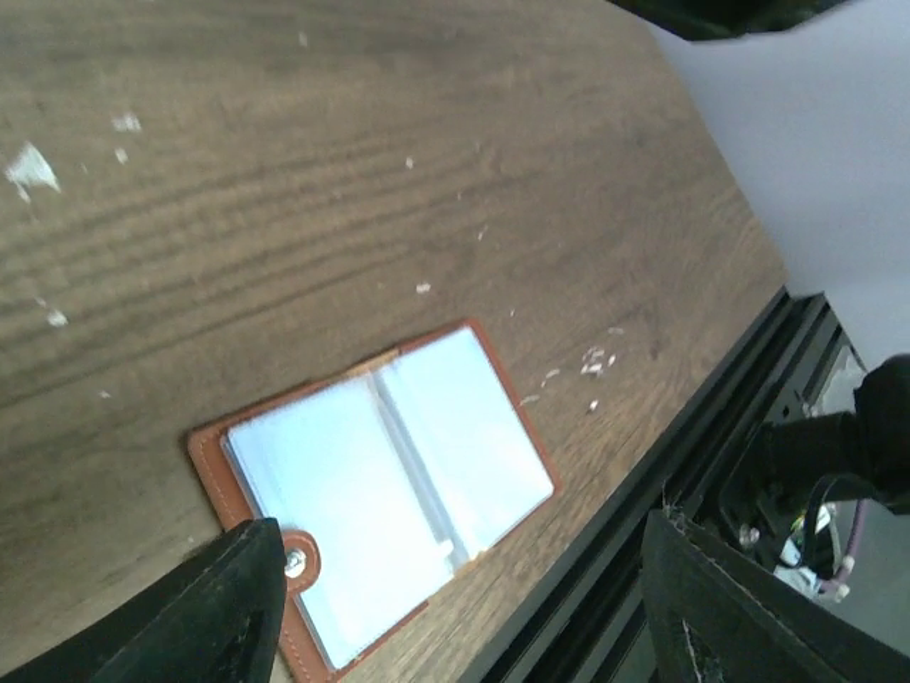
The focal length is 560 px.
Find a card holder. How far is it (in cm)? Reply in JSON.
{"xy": [395, 466], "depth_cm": 23.8}
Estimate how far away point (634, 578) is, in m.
0.315
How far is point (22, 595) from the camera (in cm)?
16.3
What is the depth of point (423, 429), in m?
0.252
